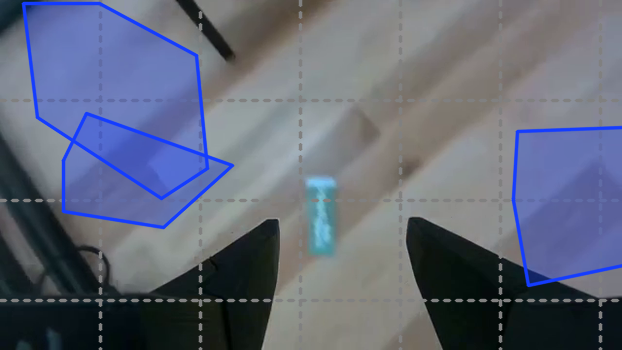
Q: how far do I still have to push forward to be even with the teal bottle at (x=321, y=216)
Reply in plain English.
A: Roughly 150 mm ahead of the tips.
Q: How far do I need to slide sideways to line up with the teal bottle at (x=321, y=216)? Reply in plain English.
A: About 4 mm left.
